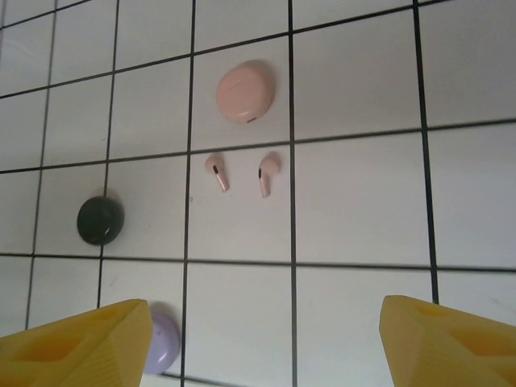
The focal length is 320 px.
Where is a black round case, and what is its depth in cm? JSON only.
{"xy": [100, 219], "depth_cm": 30.5}
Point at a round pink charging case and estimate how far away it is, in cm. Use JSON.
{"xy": [244, 91], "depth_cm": 26.8}
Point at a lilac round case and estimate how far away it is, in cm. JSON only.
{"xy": [161, 343], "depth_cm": 27.0}
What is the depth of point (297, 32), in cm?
28.0
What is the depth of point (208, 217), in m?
0.284
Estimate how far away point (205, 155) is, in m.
0.294
